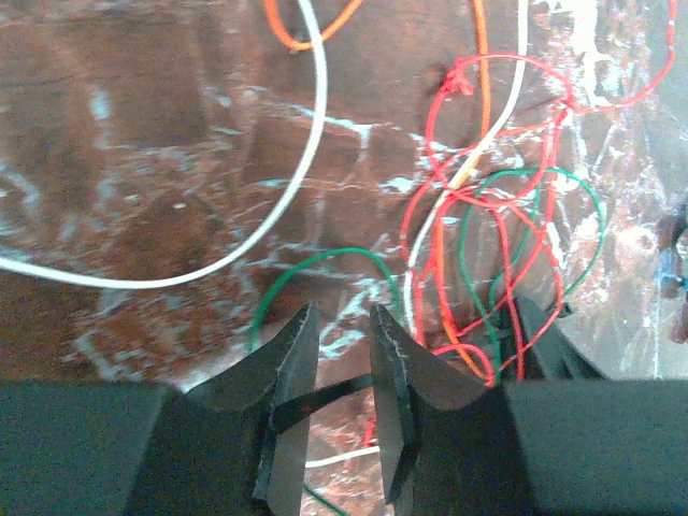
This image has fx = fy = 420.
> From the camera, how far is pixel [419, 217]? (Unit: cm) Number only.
18.2
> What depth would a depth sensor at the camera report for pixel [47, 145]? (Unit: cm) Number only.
10.2
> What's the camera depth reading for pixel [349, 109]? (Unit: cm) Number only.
15.1
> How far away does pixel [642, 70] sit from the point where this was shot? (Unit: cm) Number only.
28.1
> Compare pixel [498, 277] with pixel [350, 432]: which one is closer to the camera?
pixel [350, 432]
